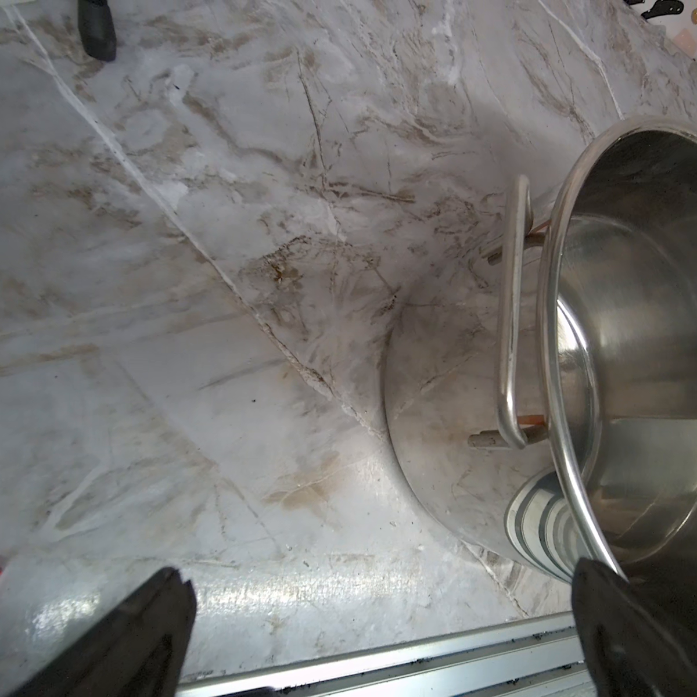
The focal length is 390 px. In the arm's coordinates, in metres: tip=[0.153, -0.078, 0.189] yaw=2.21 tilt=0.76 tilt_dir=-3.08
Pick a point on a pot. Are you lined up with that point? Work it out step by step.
Pot: at (678, 302)
Spot straight below the gripper: (253, 484)
Offset right in the image ≈ 0.294 m
Offset up in the image ≈ 0.124 m
Image right, in the arm's axes = (cos(yaw), sin(yaw)) = (cos(2.21), sin(2.21)) = (-0.597, 0.803)
Image up, in the arm's axes = (-sin(yaw), cos(yaw)) = (-0.803, -0.597)
Move = offset right * image right + offset up * image up = 0.294 * (-0.597, 0.803) + 0.124 * (-0.803, -0.597) = (-0.275, 0.162) m
New position = tip + move = (0.153, -0.078) + (-0.275, 0.162) = (-0.122, 0.084) m
Distance to move = sqrt((-0.275)^2 + 0.162^2) = 0.319 m
Lined up (within 0.02 m)? 0.319 >= 0.02, so no
